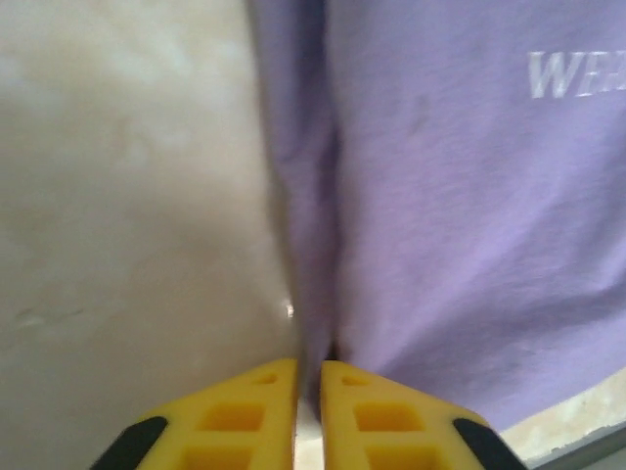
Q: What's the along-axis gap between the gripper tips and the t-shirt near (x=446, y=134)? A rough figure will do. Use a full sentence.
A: Along the gripper's pointing direction, the t-shirt near (x=446, y=134) lies ahead of the fingertips by 2 centimetres.
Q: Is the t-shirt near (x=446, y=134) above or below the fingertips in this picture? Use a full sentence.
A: In the picture, the t-shirt near (x=446, y=134) is above the fingertips.
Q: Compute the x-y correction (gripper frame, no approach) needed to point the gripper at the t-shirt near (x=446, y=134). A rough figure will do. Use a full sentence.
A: The in-plane displacement from the gripper axis to the t-shirt near (x=446, y=134) amounts to 3 centimetres to the right and 5 centimetres up.
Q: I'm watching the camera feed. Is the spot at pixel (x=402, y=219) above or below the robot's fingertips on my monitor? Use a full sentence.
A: In the 2D image, the spot at pixel (x=402, y=219) is above the robot's fingertips.
